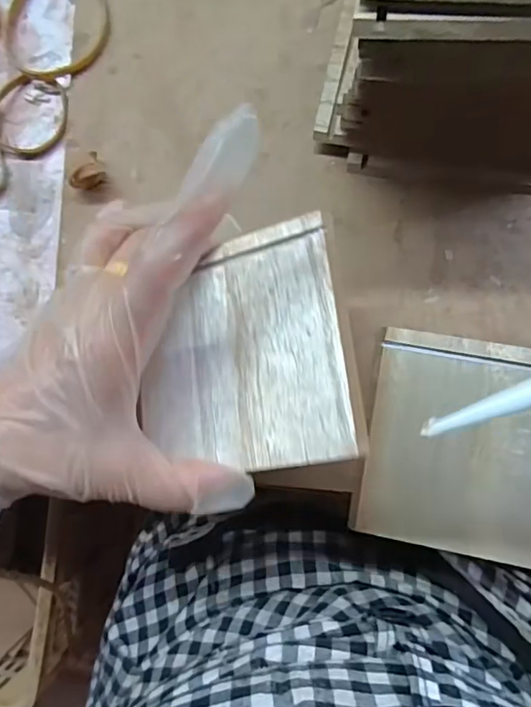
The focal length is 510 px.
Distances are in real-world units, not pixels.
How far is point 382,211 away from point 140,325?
0.161 m

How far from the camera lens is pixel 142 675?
1.009 feet

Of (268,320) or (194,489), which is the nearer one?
(194,489)

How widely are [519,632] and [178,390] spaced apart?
0.242m

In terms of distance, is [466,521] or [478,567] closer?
[466,521]

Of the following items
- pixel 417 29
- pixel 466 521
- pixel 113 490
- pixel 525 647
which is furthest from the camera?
pixel 525 647

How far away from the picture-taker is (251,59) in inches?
11.82

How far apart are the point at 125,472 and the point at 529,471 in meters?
0.199

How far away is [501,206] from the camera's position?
0.279m

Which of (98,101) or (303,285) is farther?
(98,101)

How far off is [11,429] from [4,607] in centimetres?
79.1

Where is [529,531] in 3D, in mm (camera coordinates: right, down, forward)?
(131, 88, 260)

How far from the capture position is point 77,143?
0.299 meters

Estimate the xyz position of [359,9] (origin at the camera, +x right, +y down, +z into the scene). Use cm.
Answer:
(3.1, -11.4, 17.6)

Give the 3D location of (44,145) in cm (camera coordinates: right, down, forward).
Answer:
(-13.5, -12.7, 31.0)

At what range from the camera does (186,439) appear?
23.5 cm

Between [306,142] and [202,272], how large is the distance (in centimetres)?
10.5

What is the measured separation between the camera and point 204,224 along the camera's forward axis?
0.186m

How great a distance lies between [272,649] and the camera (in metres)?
0.249

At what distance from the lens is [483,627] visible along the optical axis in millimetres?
296

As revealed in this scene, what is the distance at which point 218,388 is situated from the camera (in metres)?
0.233

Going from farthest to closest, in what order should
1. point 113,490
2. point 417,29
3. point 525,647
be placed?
point 525,647 → point 113,490 → point 417,29

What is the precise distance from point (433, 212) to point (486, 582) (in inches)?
8.83
